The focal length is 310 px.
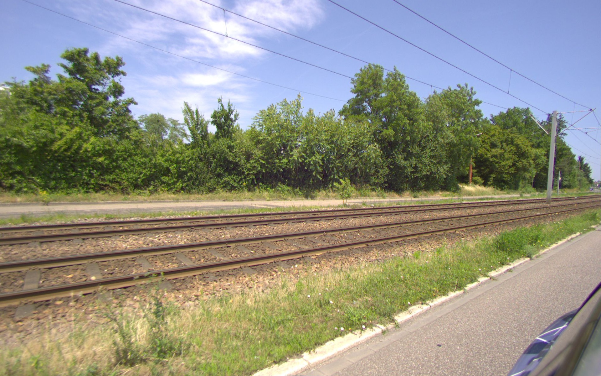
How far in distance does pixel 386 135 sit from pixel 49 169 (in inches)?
917

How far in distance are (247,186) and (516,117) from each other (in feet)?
236

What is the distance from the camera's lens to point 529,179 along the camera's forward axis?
58.1 meters

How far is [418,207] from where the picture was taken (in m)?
17.5

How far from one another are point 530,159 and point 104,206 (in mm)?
61543

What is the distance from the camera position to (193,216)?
34.9 ft

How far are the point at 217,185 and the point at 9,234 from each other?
39.6 ft

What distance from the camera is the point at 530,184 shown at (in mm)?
58734

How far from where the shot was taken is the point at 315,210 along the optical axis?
1373 cm

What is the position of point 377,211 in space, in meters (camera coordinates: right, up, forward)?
(3.82, -1.24, 14.76)

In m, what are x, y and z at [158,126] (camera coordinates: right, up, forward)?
(-33.45, 13.53, 75.38)

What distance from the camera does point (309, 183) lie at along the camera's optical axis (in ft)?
76.2

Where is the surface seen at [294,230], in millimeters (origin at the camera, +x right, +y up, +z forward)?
(-62, -1241, 8666)

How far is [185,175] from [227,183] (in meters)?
2.61

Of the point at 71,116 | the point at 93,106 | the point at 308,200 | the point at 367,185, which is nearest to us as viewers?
the point at 71,116

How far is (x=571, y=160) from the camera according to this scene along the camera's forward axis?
70258 mm

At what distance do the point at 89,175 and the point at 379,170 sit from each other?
21813mm

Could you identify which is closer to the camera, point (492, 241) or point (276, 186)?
point (492, 241)

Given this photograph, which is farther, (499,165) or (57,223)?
(499,165)

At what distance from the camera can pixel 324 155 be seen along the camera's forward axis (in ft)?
77.3

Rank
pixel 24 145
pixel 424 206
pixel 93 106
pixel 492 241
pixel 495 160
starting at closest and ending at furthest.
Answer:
1. pixel 492 241
2. pixel 24 145
3. pixel 93 106
4. pixel 424 206
5. pixel 495 160

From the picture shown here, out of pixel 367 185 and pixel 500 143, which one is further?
pixel 500 143

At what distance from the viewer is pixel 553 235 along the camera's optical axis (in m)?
8.50
